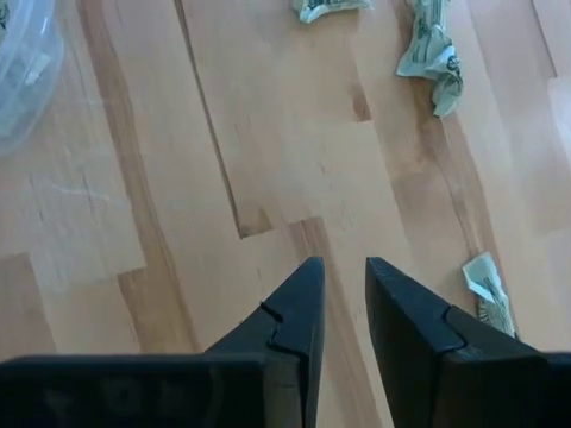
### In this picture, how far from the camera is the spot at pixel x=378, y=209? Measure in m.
0.209m or so.

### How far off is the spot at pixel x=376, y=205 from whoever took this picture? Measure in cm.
It's roughly 20.9cm from the lens.

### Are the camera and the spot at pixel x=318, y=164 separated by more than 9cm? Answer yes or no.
yes

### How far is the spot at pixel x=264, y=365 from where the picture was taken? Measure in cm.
I'd estimate 3.8cm.

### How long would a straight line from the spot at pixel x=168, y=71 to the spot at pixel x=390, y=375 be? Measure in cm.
~17.1cm

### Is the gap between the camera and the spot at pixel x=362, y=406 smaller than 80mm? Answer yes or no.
no

